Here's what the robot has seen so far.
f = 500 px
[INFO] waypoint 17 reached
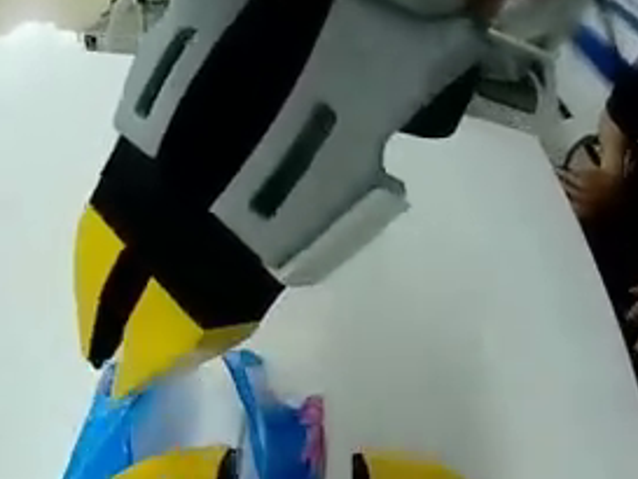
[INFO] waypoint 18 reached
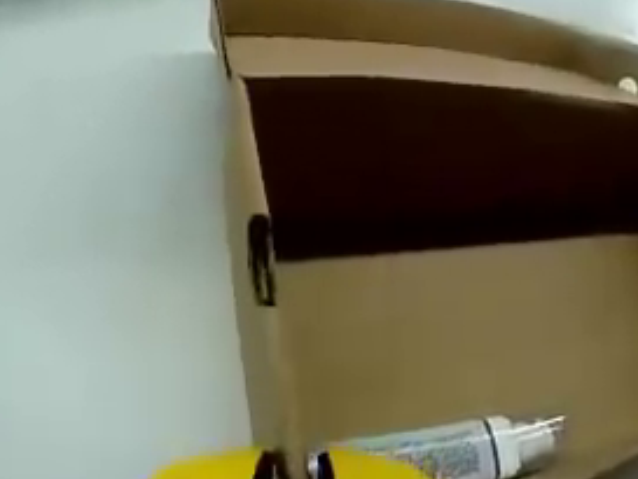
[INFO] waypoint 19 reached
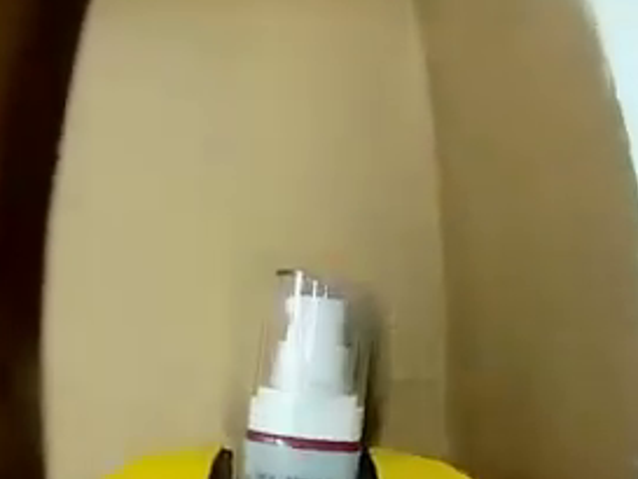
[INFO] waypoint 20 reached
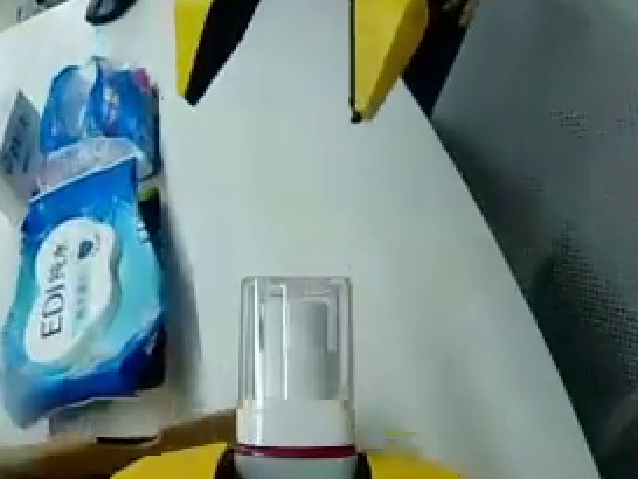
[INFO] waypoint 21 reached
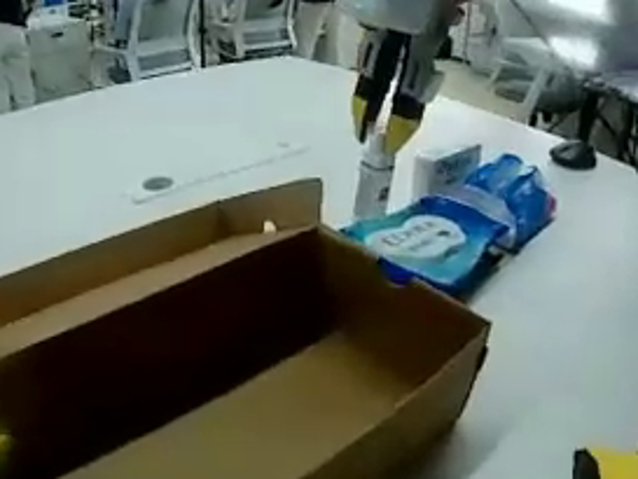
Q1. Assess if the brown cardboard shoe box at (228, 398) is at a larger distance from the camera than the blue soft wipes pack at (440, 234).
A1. No.

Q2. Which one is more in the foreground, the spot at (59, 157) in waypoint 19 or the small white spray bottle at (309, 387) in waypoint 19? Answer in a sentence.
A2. The small white spray bottle at (309, 387) in waypoint 19 is nearer the lens.

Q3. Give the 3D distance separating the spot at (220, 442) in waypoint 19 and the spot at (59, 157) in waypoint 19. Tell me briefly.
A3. Straight line: 10 centimeters.

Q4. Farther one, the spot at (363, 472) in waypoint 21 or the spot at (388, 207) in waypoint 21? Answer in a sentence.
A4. The spot at (388, 207) in waypoint 21 is farther.

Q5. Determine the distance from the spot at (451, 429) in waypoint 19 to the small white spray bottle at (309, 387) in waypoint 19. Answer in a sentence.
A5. The distance is about 5 centimeters.

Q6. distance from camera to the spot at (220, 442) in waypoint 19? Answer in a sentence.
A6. The spot at (220, 442) in waypoint 19 sits about 13 centimeters away.

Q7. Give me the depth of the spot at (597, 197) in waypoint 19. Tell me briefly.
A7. Around 7 centimeters.

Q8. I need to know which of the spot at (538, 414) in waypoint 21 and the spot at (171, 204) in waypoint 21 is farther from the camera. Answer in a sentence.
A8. The more distant is the spot at (171, 204) in waypoint 21.

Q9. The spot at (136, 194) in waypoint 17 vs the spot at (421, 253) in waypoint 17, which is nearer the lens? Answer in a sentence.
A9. The nearer one is the spot at (136, 194) in waypoint 17.

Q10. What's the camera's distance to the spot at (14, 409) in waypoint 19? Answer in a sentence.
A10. The depth is 13 centimeters.

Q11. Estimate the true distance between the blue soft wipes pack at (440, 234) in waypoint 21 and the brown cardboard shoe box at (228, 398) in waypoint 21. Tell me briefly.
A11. Around 25 centimeters.

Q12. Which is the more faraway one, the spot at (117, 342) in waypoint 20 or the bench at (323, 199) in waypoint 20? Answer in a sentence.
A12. The bench at (323, 199) in waypoint 20 lies farther out.

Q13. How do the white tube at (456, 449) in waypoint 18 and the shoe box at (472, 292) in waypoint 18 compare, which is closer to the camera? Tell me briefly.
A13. Should be the white tube.

